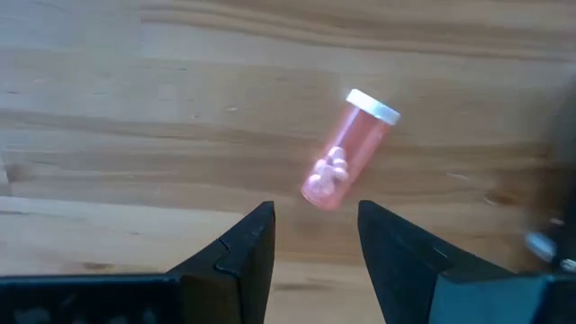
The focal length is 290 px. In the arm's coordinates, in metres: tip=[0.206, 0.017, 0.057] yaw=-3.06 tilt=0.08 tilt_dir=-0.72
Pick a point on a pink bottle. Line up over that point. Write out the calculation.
Pink bottle: at (346, 150)
Going straight down, the gripper lands at: (318, 158)
Offset right in the image ≈ 0.017 m
Offset up in the image ≈ 0.005 m
Image right, in the arm's axes = (cos(yaw), sin(yaw)) = (cos(-3.06), sin(-3.06)) = (-0.997, -0.082)
Image up, in the arm's axes = (-sin(yaw), cos(yaw)) = (0.082, -0.997)
Move = offset right * image right + offset up * image up = 0.017 * (-0.997, -0.082) + 0.005 * (0.082, -0.997) = (-0.017, -0.006) m
Goal = tip + move = (0.206, 0.017) + (-0.017, -0.006) = (0.189, 0.011) m
Distance to move = sqrt((-0.017)^2 + (-0.006)^2) = 0.018 m
Lined up already (within 0.02 m)? 0.018 < 0.02, so yes
